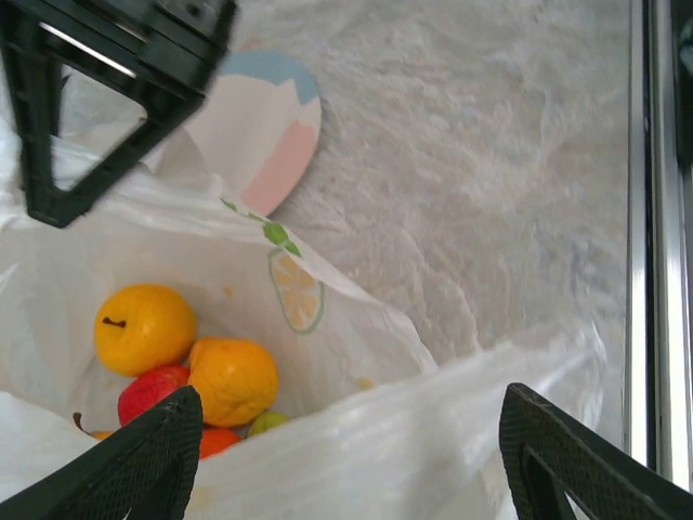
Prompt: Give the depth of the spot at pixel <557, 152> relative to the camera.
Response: 341 mm.

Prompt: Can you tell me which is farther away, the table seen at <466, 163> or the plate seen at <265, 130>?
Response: The plate.

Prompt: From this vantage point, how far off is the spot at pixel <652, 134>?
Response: 324 mm.

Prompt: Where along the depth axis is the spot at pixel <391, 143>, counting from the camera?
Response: 395 mm.

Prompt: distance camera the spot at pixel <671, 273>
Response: 282 mm.

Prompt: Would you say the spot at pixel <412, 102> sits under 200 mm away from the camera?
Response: No.

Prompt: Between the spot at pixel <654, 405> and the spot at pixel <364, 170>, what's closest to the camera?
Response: The spot at pixel <654, 405>.

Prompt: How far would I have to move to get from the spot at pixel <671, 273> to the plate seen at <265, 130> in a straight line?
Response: 374 mm.

